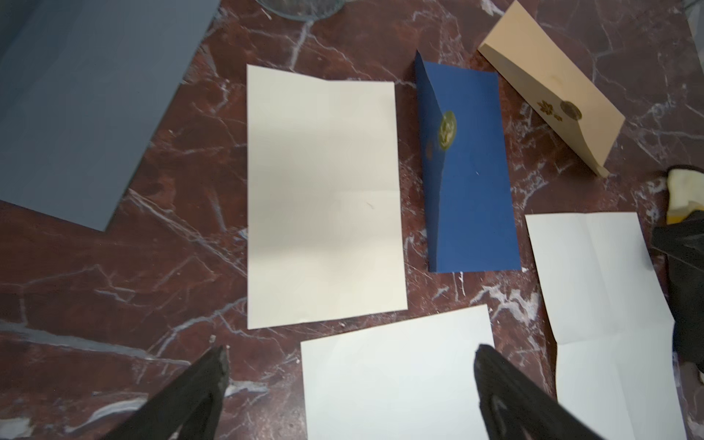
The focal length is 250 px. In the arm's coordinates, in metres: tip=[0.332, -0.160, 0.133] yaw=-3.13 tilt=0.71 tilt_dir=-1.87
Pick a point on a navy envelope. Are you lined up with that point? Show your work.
Navy envelope: at (470, 223)
Spot straight below the gripper: (314, 311)
Error right in the picture: about 0.163 m
Error up in the picture: about 0.076 m
Picture right, in the arm's axes = (cos(yaw), sin(yaw)) = (cos(-3.13), sin(-3.13)) = (-1.000, -0.012)
Picture up, in the arm's axes = (-sin(yaw), cos(yaw)) = (0.012, -1.000)
Move = error right * picture right + error up * picture up = 0.163 * (-1.000, -0.012) + 0.076 * (0.012, -1.000) = (-0.162, -0.078) m
Target = tip + move = (0.332, -0.160) + (-0.162, -0.078) = (0.170, -0.238) m
Distance to move = sqrt((-0.162)^2 + (-0.078)^2) = 0.180 m
Lined up (within 0.02 m)? 0.180 >= 0.02, so no
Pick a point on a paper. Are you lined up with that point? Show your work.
Paper: at (326, 269)
Spot straight below the gripper: (314, 311)
Error right in the picture: about 0.010 m
Error up in the picture: about 0.032 m
Picture right, in the arm's axes = (cos(yaw), sin(yaw)) = (cos(-3.13), sin(-3.13)) = (-1.000, -0.012)
Picture up, in the arm's axes = (-sin(yaw), cos(yaw)) = (0.012, -1.000)
Move = error right * picture right + error up * picture up = 0.010 * (-1.000, -0.012) + 0.032 * (0.012, -1.000) = (-0.010, -0.032) m
Target = tip + move = (0.332, -0.160) + (-0.010, -0.032) = (0.322, -0.192) m
Distance to move = sqrt((-0.010)^2 + (-0.032)^2) = 0.034 m
Lined up (within 0.02 m)? 0.034 >= 0.02, so no
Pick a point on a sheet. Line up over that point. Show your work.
Sheet: at (389, 384)
Spot straight below the gripper: (314, 311)
Error right in the picture: about 0.068 m
Error up in the picture: about -0.061 m
Picture right, in the arm's axes = (cos(yaw), sin(yaw)) = (cos(-3.13), sin(-3.13)) = (-1.000, -0.012)
Picture up, in the arm's axes = (-sin(yaw), cos(yaw)) = (0.012, -1.000)
Move = error right * picture right + error up * picture up = 0.068 * (-1.000, -0.012) + (-0.061) * (0.012, -1.000) = (-0.069, 0.060) m
Target = tip + move = (0.332, -0.160) + (-0.069, 0.060) = (0.263, -0.100) m
Distance to move = sqrt((-0.069)^2 + 0.060^2) = 0.091 m
Already lined up (within 0.02 m)? 0.091 >= 0.02, so no
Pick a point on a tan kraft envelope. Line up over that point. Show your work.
Tan kraft envelope: at (575, 109)
Spot straight below the gripper: (314, 311)
Error right in the picture: about 0.249 m
Error up in the picture: about 0.179 m
Picture right, in the arm's axes = (cos(yaw), sin(yaw)) = (cos(-3.13), sin(-3.13)) = (-1.000, -0.012)
Picture up, in the arm's axes = (-sin(yaw), cos(yaw)) = (0.012, -1.000)
Move = error right * picture right + error up * picture up = 0.249 * (-1.000, -0.012) + 0.179 * (0.012, -1.000) = (-0.247, -0.182) m
Target = tip + move = (0.332, -0.160) + (-0.247, -0.182) = (0.085, -0.342) m
Distance to move = sqrt((-0.247)^2 + (-0.182)^2) = 0.307 m
Already lined up (within 0.02 m)? 0.307 >= 0.02, so no
